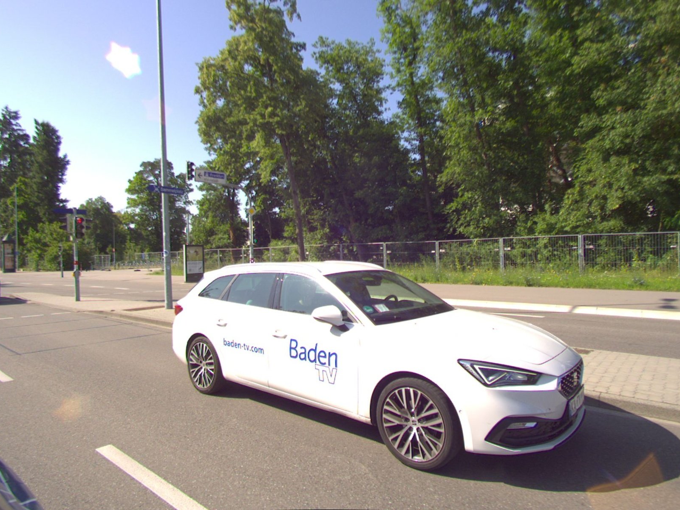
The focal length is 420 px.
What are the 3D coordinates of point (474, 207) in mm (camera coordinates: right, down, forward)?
(8383, -2902, 26662)

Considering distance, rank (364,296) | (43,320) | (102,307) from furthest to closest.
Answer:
(102,307) → (43,320) → (364,296)

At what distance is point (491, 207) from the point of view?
2354 centimetres

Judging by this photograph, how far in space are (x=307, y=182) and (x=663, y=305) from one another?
75.6ft

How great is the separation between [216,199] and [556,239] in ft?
89.2

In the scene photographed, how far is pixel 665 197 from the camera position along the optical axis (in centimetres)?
1852

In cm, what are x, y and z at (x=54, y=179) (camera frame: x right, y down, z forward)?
(-4833, -1239, 7048)

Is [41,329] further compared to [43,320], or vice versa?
[43,320]

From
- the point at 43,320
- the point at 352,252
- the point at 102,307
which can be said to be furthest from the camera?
the point at 352,252

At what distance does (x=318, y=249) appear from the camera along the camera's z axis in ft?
102

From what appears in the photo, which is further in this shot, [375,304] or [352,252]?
[352,252]

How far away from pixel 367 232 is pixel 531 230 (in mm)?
10339

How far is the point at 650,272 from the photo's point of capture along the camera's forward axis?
1799cm

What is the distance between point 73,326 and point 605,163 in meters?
22.0

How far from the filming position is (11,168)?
77.8 meters

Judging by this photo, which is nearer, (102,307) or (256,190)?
(102,307)

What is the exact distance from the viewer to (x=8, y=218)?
73849 millimetres

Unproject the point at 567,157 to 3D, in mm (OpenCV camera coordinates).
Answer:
(13847, -5802, 26205)

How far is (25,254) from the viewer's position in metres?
66.0

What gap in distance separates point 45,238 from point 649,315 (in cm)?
7287

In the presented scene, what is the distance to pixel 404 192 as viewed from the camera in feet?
86.2

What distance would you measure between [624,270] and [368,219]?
50.3 feet

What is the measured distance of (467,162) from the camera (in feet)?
77.1
